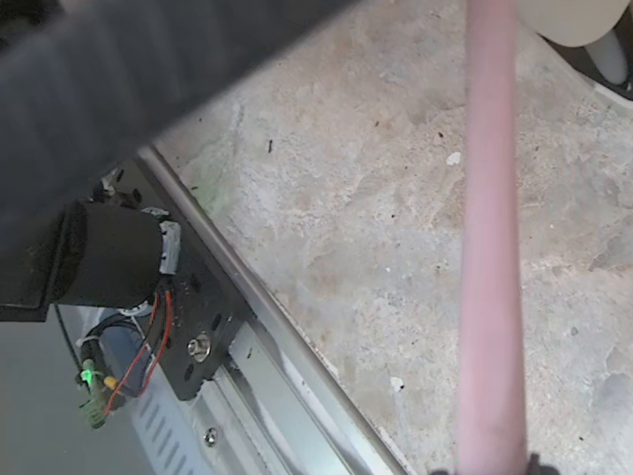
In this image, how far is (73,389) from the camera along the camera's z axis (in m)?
0.554

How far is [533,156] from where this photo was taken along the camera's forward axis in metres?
0.273

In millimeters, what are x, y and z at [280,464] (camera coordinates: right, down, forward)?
(-13, 117, 373)

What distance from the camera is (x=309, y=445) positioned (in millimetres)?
358

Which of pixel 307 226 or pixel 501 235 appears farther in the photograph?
pixel 307 226

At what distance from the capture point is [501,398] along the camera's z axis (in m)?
0.093

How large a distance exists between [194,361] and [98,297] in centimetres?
7.7

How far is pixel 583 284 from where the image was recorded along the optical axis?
9.69 inches

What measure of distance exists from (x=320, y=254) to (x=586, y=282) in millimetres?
173

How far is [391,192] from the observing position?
341 millimetres

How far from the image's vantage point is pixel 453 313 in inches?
11.74

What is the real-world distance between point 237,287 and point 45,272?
0.112 metres

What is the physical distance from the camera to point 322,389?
1.172ft

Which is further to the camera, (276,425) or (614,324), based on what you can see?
(276,425)

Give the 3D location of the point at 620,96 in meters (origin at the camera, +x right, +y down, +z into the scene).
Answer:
(0.130, -0.055, 0.229)

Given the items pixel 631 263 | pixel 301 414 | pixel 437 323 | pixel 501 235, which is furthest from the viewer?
pixel 301 414

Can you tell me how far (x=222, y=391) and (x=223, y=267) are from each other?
0.074 m

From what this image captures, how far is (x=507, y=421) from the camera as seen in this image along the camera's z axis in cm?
9.2

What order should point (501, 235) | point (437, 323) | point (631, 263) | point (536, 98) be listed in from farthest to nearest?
point (437, 323) > point (536, 98) > point (631, 263) > point (501, 235)

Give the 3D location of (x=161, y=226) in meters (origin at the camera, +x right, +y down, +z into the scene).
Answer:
(-0.100, -0.010, 0.468)

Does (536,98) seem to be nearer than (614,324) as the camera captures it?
No

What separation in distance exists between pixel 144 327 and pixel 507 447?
1.323ft
